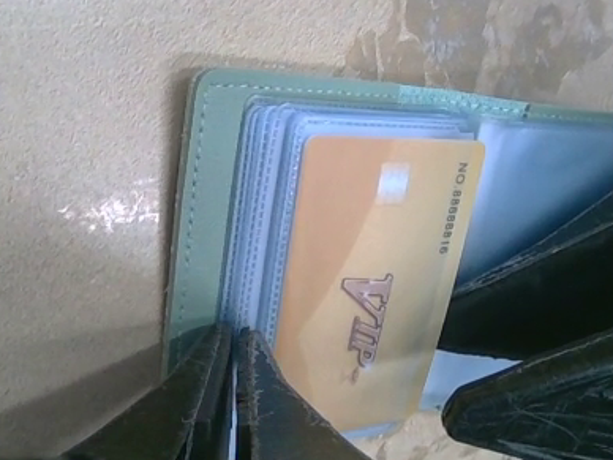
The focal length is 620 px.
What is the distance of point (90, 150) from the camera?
0.394 feet

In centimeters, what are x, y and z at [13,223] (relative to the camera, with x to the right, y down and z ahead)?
(-5.6, -0.1, 11.4)

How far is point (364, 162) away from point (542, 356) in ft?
0.203

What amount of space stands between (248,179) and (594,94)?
0.529ft

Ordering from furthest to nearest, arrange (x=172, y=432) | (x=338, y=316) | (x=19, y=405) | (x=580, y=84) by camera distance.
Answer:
(x=580, y=84) > (x=338, y=316) > (x=19, y=405) > (x=172, y=432)

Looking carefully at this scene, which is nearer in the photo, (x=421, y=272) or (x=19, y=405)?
(x=19, y=405)

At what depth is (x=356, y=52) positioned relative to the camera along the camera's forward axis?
15.7 cm

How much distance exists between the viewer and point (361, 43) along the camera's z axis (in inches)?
6.18

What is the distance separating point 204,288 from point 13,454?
0.178ft

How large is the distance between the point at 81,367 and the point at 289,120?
0.070 m

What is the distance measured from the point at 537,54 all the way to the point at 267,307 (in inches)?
5.05

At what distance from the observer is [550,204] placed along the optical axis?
18.7 centimetres

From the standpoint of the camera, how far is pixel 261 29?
13.8 centimetres

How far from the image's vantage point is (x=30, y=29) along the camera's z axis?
0.353 ft

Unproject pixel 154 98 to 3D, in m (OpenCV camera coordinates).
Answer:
(-0.032, -0.027, 0.126)

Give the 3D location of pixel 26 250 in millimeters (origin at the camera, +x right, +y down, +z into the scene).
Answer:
(-55, 4, 117)

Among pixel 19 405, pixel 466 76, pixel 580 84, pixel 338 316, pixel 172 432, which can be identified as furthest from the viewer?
pixel 580 84

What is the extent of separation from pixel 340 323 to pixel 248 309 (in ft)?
0.087

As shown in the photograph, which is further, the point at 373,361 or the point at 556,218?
the point at 556,218

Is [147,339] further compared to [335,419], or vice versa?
[335,419]

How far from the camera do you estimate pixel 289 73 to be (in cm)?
13.9

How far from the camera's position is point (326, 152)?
5.40 inches

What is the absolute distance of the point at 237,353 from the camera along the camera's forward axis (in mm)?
127
